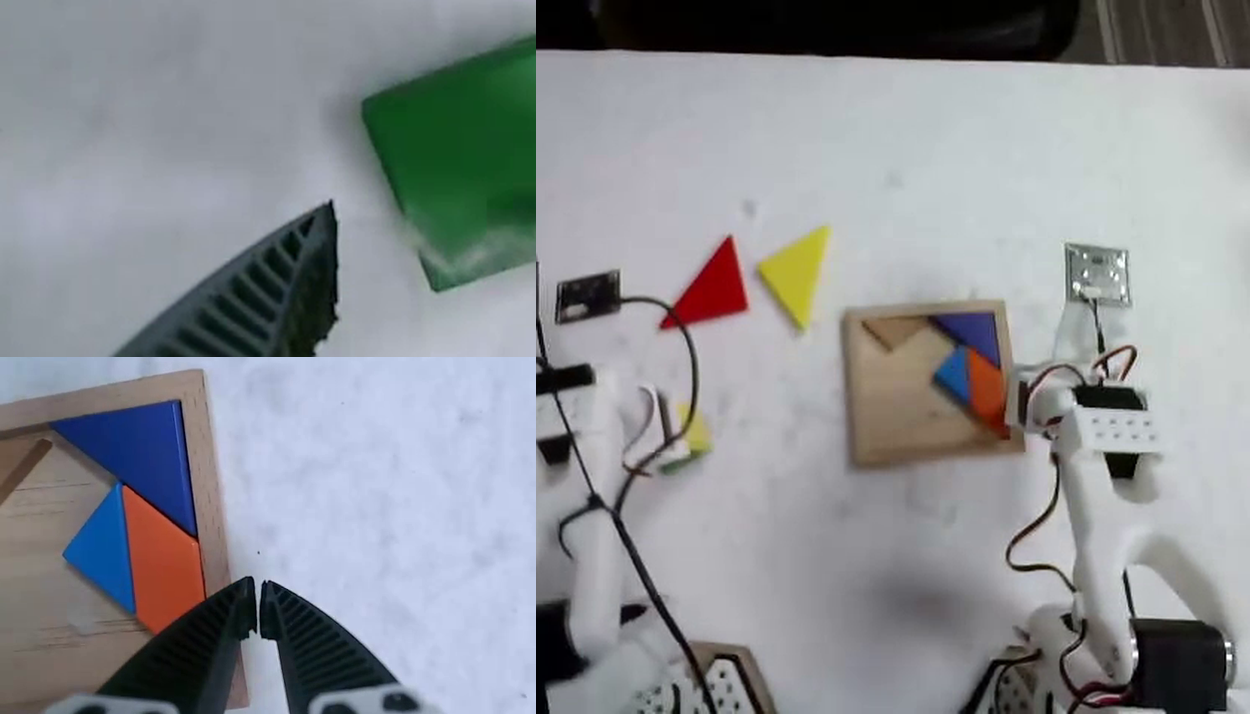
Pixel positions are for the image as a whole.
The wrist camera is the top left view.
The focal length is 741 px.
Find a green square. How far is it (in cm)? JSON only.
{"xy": [493, 150], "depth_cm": 12.0}
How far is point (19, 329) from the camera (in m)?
0.139
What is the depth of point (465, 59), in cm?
12.2
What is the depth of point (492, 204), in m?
0.123
